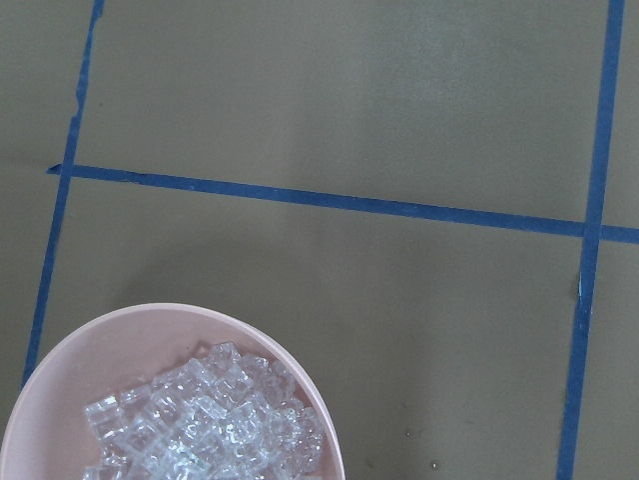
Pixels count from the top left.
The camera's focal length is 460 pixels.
From the lens, the surface at (521,403) is about 31.0 centimetres away.
From the lens, the surface at (221,335) is about 31.0 centimetres away.
From the lens, the surface at (176,388) is about 30.9 centimetres away.
From the lens, the surface at (182,296) is about 35.7 centimetres away.
From the lens, the surface at (273,159) is about 35.5 centimetres away.
